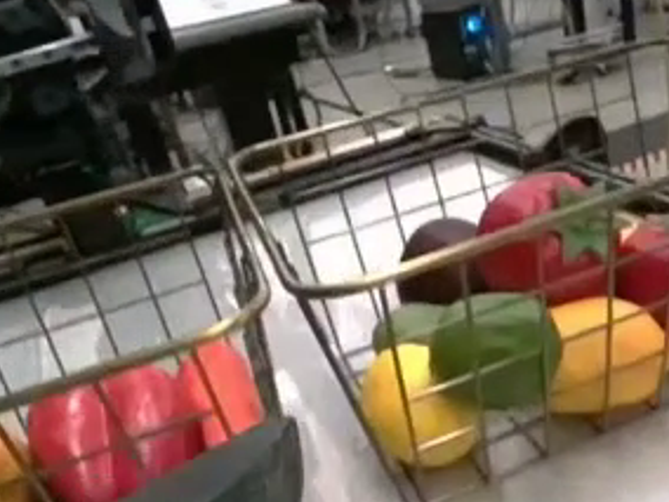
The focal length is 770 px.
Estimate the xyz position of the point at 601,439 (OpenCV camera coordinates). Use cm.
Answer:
(12.2, 8.6, 32.8)

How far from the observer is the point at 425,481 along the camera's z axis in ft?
1.109

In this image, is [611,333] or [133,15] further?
[133,15]

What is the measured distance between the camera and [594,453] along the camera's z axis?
12.64 inches

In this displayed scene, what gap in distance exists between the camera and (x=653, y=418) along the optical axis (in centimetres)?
33.2

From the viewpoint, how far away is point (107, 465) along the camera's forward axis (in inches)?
12.93

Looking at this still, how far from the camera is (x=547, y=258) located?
0.345 meters

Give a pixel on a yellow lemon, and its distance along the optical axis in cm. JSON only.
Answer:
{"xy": [611, 354], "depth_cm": 31.8}

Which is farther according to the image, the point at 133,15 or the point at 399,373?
the point at 133,15

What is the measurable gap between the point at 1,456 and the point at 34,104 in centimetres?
31.9

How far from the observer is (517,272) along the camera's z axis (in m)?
0.354

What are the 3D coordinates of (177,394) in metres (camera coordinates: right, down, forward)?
(-0.069, 0.066, 0.358)

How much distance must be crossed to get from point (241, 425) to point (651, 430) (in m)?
0.189

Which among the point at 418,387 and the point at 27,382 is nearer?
the point at 418,387

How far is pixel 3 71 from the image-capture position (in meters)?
0.520

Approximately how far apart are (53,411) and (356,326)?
0.203 metres

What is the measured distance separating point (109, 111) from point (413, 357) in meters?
0.446

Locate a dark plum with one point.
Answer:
[434, 283]

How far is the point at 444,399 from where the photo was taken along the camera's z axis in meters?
0.319
